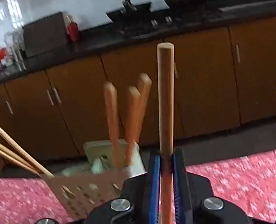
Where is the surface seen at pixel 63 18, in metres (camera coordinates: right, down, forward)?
(-0.626, -0.757, 1.841)

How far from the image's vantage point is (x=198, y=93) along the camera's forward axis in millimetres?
1443

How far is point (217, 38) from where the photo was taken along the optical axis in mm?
1283

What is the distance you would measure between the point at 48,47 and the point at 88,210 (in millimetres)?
1856

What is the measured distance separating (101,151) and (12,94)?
1.498 meters

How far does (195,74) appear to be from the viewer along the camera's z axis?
1.389 metres

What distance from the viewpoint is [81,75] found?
4.780 ft

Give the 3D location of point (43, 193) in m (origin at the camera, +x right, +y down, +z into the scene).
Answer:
(-0.212, 0.180, 0.492)

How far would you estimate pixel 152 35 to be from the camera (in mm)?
1313

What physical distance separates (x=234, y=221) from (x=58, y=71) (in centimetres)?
151.6

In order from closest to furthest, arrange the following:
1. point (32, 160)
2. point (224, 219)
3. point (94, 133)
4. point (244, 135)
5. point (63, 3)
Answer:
point (224, 219) → point (32, 160) → point (244, 135) → point (94, 133) → point (63, 3)

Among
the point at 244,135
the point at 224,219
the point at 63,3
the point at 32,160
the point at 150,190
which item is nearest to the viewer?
the point at 224,219

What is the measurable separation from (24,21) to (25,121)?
0.929m

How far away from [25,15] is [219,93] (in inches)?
68.78

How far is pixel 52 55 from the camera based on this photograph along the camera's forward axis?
65.74 inches

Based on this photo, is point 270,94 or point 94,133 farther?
point 94,133

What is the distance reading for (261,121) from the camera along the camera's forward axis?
5.113 feet

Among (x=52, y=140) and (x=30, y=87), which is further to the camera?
(x=52, y=140)

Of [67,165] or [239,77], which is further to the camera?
[67,165]

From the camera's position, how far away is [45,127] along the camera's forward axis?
1655 millimetres

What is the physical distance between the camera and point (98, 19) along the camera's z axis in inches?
72.78

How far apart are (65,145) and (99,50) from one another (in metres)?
0.748

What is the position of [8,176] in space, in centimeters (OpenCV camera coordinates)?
(-106.4, 53.5, 174.5)
